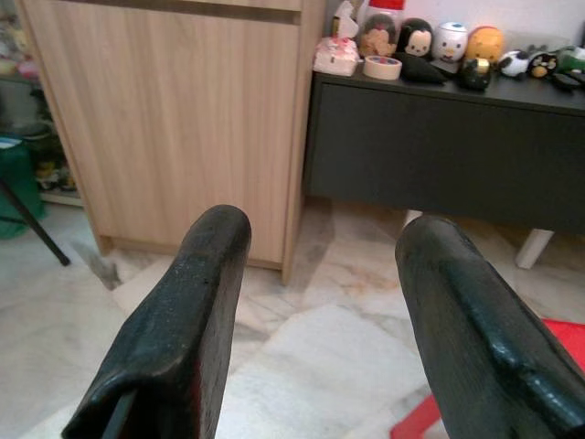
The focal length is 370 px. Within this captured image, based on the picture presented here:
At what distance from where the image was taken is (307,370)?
855 mm

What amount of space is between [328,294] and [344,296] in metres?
0.04

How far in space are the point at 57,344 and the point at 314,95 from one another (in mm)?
836

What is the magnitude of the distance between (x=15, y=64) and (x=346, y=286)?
1.14 m

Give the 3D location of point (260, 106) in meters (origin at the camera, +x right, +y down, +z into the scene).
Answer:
(-0.074, -0.226, 0.755)

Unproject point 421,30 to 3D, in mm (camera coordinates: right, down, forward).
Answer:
(353, -528, 1043)

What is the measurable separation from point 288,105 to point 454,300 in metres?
0.72

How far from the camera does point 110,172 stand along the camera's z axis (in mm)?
899

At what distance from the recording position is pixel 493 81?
3.145 feet

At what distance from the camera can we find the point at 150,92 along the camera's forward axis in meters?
0.77

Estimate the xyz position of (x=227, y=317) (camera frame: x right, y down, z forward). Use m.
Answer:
(-0.015, 0.022, 0.083)

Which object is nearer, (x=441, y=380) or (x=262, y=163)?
(x=441, y=380)

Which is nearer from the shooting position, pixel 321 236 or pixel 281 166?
pixel 281 166

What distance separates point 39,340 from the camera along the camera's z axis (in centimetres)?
85.5

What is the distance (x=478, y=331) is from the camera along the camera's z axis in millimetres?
63

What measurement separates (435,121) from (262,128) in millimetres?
421

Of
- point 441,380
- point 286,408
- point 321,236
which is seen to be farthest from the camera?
point 321,236

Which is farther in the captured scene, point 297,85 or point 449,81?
point 449,81

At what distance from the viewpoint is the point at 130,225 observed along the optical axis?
0.99 meters

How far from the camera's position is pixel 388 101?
87.8 cm

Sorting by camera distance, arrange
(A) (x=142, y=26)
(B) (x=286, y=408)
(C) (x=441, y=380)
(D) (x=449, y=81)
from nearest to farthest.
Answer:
1. (C) (x=441, y=380)
2. (A) (x=142, y=26)
3. (B) (x=286, y=408)
4. (D) (x=449, y=81)

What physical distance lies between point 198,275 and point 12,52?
1375 mm

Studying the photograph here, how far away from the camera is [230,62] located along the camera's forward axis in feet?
2.33
